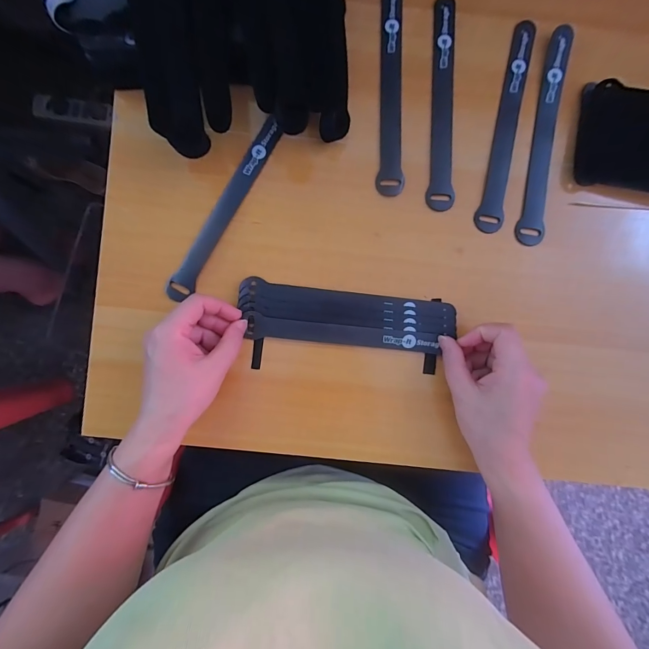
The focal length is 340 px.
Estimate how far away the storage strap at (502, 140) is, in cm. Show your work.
Edge pixels: (530, 21), (486, 233)
Actual span ~ 20.8 cm
Span in the image = sqrt((530 - 486)**2 + (233 - 21)**2) = 217 px
Depth = focal length * actual span / span in the image = 340 * 20.8 / 217 = 32.6 cm
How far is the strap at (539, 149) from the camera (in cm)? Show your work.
Edge pixels: (560, 26), (527, 245)
Actual span ~ 21.3 cm
Span in the image = sqrt((560 - 527)**2 + (245 - 26)**2) = 221 px
Depth = focal length * actual span / span in the image = 340 * 21.3 / 221 = 32.8 cm
